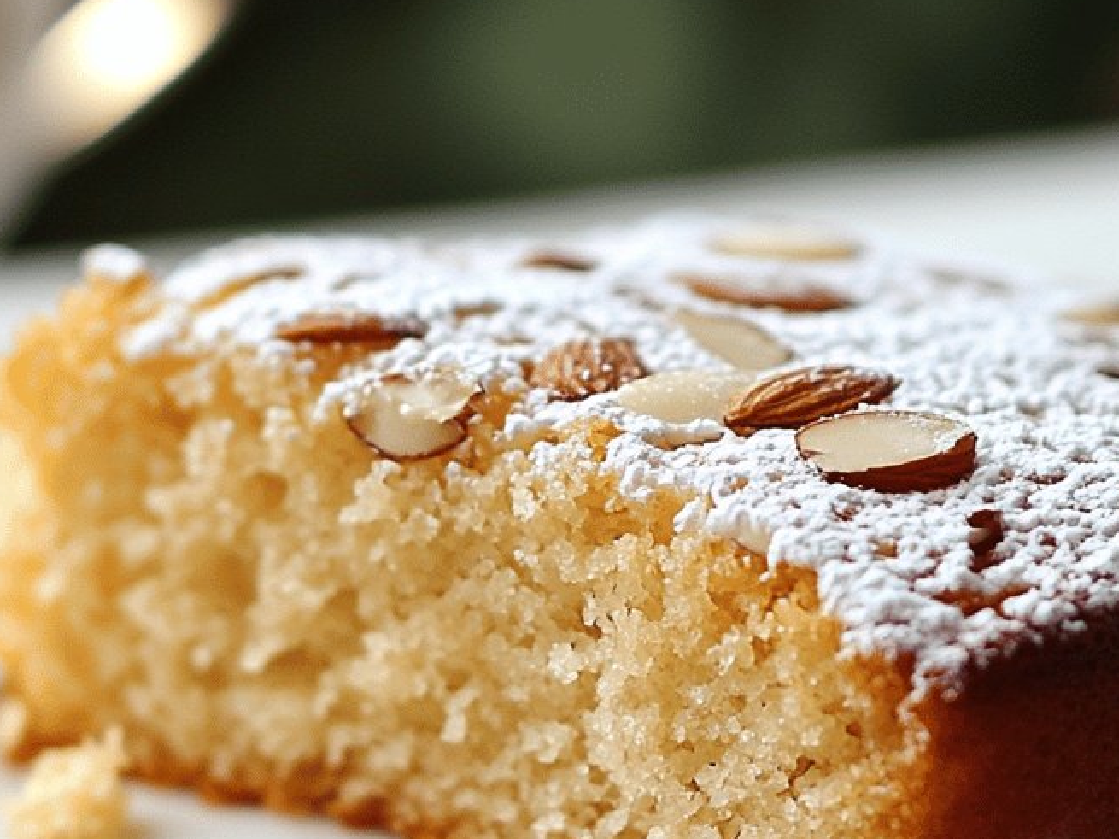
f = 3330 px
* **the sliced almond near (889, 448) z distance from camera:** 27.7 centimeters
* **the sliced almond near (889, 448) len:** 1.5 centimeters
